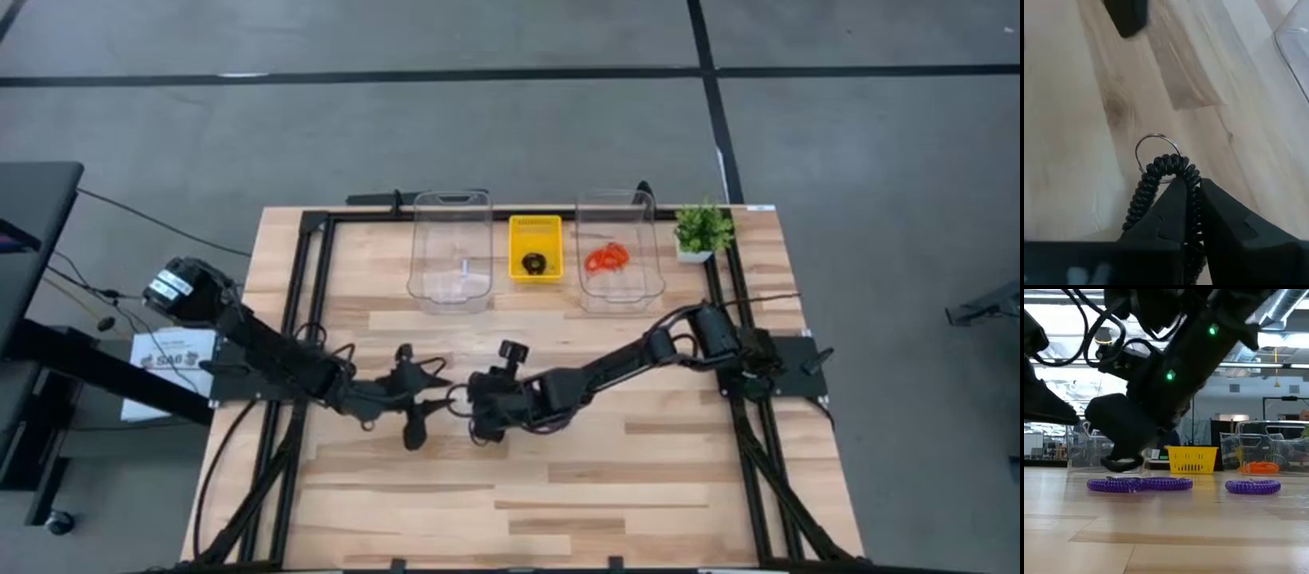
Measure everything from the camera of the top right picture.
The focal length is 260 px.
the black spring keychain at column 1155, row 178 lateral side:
left
